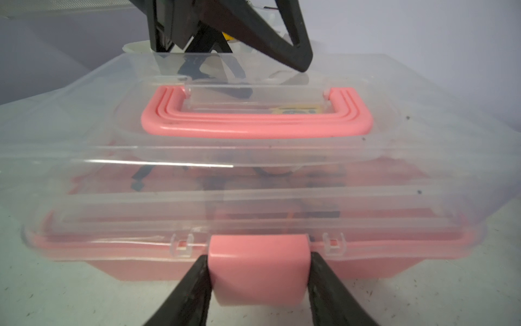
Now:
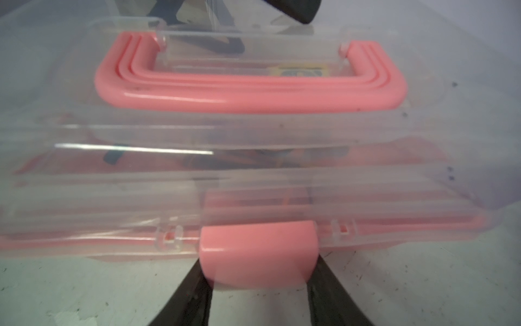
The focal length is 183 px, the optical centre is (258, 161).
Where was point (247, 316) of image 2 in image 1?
out of view
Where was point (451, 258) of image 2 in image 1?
[459, 271]
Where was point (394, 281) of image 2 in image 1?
[405, 296]
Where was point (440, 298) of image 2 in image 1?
[454, 313]
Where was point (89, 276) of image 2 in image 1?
[109, 299]
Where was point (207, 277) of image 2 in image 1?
on the gripper
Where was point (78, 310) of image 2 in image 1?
out of view
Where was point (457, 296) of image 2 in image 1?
[470, 310]
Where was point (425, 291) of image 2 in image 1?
[437, 305]
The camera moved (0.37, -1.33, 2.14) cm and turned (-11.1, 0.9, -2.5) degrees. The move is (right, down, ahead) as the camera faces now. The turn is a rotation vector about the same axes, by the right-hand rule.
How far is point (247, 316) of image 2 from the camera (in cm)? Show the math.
In image 1: out of view, so can't triangulate
Depth by eye: about 13.0 cm
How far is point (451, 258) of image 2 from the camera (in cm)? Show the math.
In image 1: (459, 271)
Lens distortion: small, but non-square pixels can throw off triangulation
Depth by eye: about 16.1 cm
